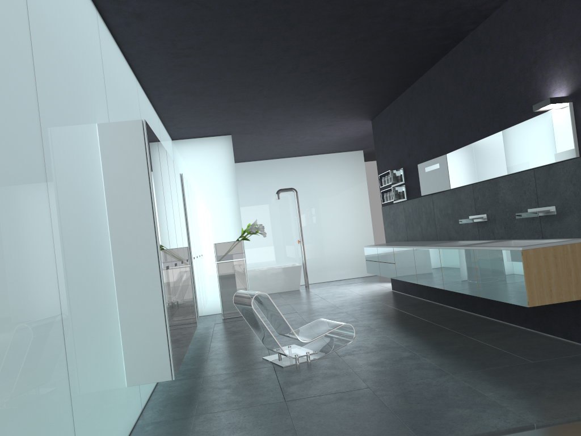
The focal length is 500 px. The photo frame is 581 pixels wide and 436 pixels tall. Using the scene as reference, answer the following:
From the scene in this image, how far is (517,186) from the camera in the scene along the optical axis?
5866mm

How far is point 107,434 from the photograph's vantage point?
3.48 m

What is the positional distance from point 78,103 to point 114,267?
4.40 ft

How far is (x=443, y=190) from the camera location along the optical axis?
7.77 metres

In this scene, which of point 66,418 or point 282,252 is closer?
point 66,418

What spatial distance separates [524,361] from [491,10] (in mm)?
3977

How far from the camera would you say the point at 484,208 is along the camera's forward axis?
6676 mm

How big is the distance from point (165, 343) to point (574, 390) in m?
3.27

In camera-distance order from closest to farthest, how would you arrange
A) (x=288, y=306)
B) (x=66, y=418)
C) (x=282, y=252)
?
1. (x=66, y=418)
2. (x=288, y=306)
3. (x=282, y=252)

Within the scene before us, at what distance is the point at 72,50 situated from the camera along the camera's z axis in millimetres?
3753

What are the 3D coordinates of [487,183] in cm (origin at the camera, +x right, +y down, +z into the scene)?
(256, -59, 652)

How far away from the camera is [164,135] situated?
9.41 m

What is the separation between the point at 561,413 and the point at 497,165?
137 inches

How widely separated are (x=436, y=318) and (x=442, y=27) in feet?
13.1

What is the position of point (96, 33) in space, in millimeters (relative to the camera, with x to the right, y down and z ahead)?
(-1780, -1792, 4607)

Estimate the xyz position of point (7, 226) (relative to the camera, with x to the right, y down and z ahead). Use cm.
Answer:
(-129, -1, 230)

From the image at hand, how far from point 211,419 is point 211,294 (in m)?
6.54

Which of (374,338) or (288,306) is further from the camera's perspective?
(288,306)

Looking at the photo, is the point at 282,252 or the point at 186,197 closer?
the point at 186,197

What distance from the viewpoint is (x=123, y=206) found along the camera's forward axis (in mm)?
4222

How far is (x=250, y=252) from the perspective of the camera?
14.6 metres

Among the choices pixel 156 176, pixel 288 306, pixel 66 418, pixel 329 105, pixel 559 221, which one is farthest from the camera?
pixel 288 306

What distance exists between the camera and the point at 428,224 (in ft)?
28.3
